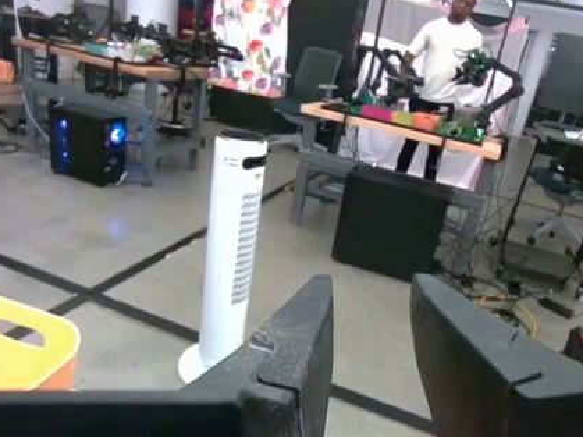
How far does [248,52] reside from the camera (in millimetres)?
4630

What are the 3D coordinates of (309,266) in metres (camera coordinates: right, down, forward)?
(0.109, 0.268, 2.533)

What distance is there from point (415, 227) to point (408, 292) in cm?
35.7

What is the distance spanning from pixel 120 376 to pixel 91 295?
50.3cm

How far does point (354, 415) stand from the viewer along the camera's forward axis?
155.7cm

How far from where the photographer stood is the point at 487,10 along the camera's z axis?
367.3 cm

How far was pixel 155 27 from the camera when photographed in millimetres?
3322

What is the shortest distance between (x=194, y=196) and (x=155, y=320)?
1349mm

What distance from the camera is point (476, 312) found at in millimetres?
79

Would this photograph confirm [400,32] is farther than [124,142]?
Yes

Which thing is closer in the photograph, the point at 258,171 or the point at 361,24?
the point at 258,171

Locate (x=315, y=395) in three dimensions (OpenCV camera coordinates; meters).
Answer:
(0.004, 0.030, 0.075)

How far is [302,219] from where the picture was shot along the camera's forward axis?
3.107 meters

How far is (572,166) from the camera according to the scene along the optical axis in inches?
117.42

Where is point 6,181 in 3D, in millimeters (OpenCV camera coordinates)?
(-1693, -221, 2865)

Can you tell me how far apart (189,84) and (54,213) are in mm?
1384

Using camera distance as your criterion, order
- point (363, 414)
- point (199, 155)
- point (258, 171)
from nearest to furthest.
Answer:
1. point (258, 171)
2. point (363, 414)
3. point (199, 155)

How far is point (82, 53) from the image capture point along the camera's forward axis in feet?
9.884

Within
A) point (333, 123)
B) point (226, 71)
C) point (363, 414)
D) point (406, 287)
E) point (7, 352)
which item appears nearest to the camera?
point (7, 352)

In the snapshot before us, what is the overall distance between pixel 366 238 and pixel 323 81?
2.239 m

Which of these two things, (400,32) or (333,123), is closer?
(333,123)

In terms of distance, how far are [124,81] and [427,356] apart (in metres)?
3.302

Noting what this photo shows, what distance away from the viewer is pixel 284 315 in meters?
0.082
